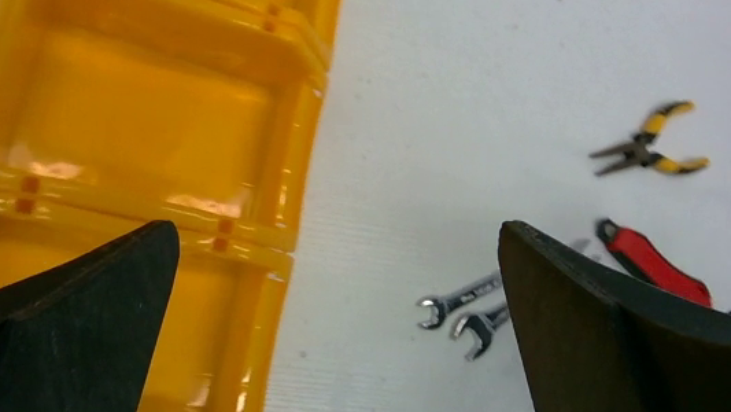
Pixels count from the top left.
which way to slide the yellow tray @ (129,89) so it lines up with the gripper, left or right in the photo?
Right
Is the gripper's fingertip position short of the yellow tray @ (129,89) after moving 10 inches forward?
No
